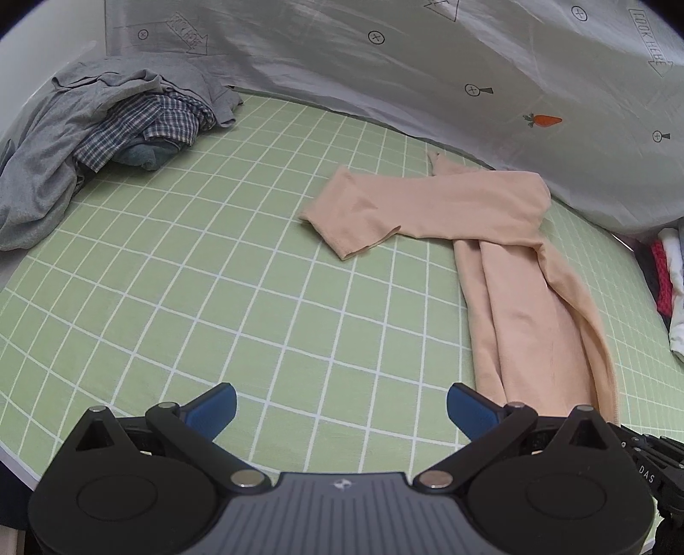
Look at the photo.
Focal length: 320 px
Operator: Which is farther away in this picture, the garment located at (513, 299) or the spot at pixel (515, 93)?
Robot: the spot at pixel (515, 93)
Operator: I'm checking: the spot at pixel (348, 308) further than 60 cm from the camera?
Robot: no
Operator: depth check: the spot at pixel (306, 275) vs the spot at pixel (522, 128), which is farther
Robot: the spot at pixel (522, 128)
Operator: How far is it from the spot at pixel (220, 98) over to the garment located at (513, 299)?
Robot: 54.9 cm
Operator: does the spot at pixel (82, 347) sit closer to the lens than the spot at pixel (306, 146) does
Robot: yes
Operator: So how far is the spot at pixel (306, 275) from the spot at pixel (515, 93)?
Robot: 49.1 cm
